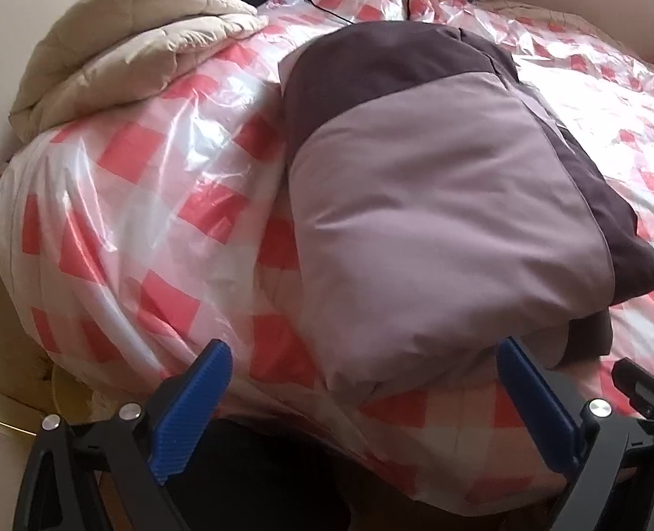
### Q: distance between the folded jacket located at (431,209) and the beige quilted coat located at (129,50), in m?
Estimated: 0.321 m.

### Estimate the camera's range to the folded jacket located at (431,209). (in m)
The folded jacket located at (431,209) sits about 0.175 m away.

### Camera distance of point (162,247), in m?
Around 0.257 m.

### depth of the beige quilted coat located at (129,50)
(in m)
Roughly 0.227 m.

### When you look at this photo, can you tell me which of the two, point (464,364) or point (162,306), is positioned farther away from the camera that took it?
Point (162,306) is deeper.

### Distance of point (162,247) relative to point (162,306), in m?
Just about 0.050 m.

### Report the point-to-point distance between point (208,274) and point (174,294). (in m)
Somewhere around 0.038 m.

